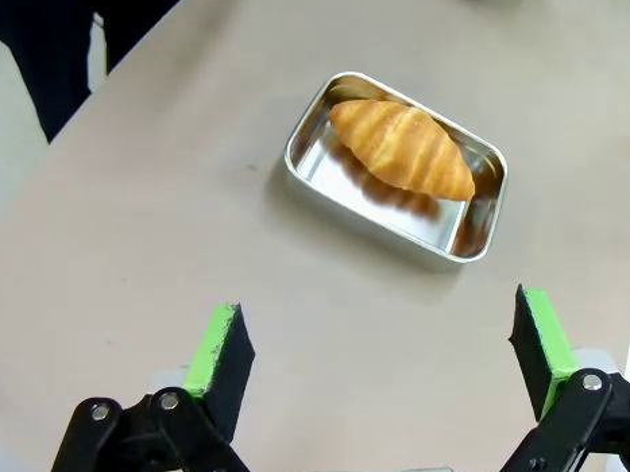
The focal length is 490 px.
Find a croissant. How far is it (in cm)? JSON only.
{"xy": [404, 147], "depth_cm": 42.0}
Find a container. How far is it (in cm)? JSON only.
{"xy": [448, 232], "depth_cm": 45.2}
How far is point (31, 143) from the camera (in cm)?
123.9
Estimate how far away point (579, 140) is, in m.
0.57
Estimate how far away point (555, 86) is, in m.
0.61
